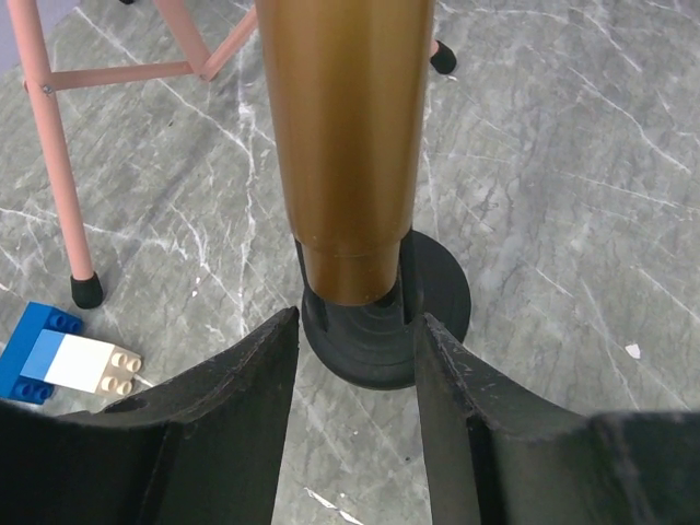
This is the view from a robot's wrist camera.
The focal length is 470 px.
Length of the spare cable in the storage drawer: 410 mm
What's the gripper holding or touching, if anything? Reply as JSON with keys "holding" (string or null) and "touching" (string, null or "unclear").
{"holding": null, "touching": "unclear"}

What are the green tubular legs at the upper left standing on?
They're pink, not green; on the grey veined surface.

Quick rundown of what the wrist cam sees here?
A grey marble-patterned surface with a smooth, tapered object standing upright on a round base, just past the open gripper fingers. Some joined toy bricks lie at the lower left. Thin tubular legs with rubber-looking feet stand near the top left.

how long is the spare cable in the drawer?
410 mm

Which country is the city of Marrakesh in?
Marrakesh is in Morocco.

Pixel <333, 476> to the black round-based desk stand @ <443, 295>, how far? Give it in inches. Leave out the unit.
5.2

